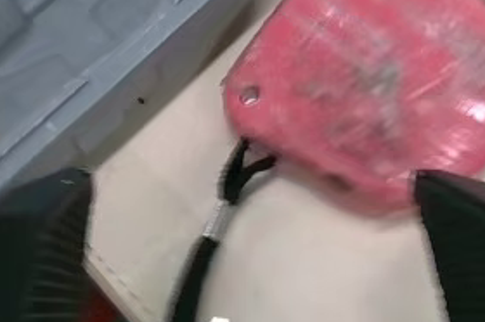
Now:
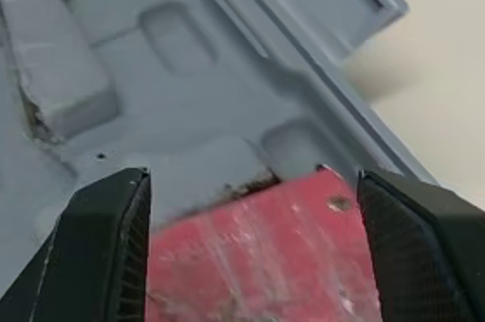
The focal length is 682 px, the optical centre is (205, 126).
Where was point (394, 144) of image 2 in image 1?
out of view
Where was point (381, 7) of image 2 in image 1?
out of view
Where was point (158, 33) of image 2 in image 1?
out of view
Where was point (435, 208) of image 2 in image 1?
on the gripper
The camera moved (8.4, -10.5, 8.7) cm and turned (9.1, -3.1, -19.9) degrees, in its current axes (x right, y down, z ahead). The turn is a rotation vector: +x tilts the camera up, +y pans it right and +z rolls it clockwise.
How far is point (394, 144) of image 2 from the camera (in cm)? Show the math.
In image 1: out of view, so can't triangulate
Depth by eye ~ 14.1 cm
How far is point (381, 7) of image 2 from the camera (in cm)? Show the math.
In image 1: out of view, so can't triangulate
Depth by eye ~ 14.9 cm
